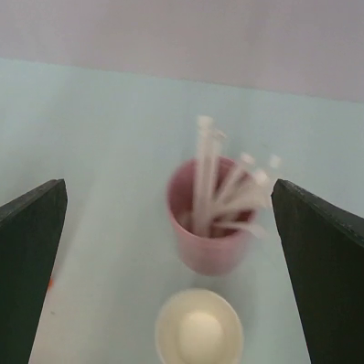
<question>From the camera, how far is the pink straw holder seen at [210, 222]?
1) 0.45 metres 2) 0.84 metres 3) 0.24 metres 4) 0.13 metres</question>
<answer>1</answer>
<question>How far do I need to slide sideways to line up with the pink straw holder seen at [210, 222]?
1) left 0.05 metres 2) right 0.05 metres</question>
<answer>2</answer>
